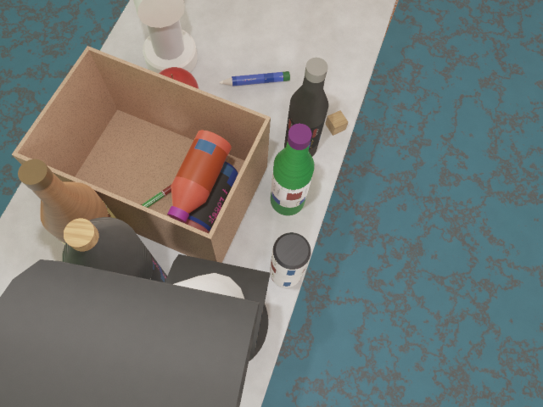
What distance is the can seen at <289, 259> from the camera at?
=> I'd estimate 0.665 metres.
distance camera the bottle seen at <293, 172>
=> It's about 0.683 metres away.
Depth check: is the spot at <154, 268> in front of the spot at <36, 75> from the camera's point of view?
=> Yes.
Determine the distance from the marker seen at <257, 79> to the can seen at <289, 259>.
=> My estimate is 0.394 metres.
